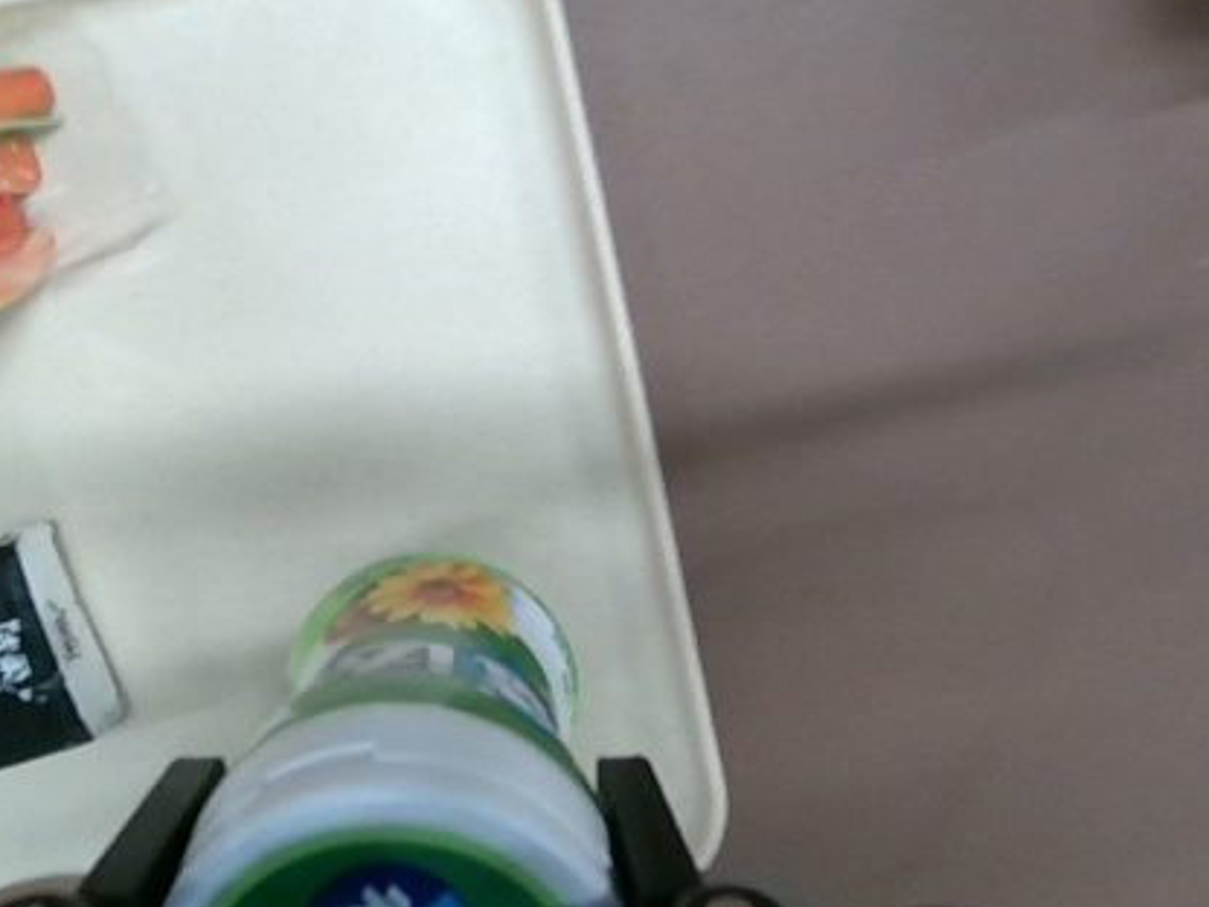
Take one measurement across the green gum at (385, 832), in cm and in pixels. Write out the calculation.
Actual size ≈ 4.4 cm
Endpoints: (193, 832), (605, 832)
Size in the image = 605 − 193 = 412 px
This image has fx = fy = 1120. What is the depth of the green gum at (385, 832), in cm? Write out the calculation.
Distance from the camera = focal length × actual size ÷ size in the image = 1120 × 4.4 ÷ 412 = 12.0 cm
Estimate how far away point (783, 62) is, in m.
0.273
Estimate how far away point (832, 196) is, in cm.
27.9
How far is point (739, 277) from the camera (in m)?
0.283
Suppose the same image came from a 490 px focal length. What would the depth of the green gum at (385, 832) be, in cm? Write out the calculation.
Distance from the camera = focal length × actual size ÷ size in the image = 490 × 4.4 ÷ 412 = 5.2 cm
